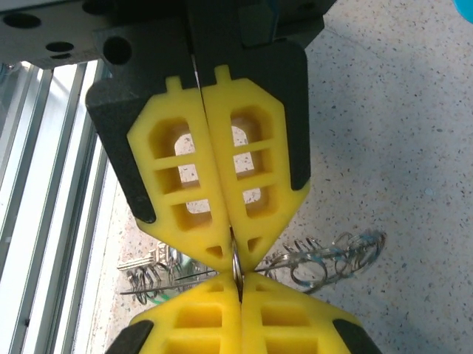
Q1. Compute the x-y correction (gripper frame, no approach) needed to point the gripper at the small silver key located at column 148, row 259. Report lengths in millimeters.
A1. Move the gripper 74 millimeters to the left and 91 millimeters down.

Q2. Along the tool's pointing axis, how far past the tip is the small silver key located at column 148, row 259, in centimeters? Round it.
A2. Something like 11 centimeters.

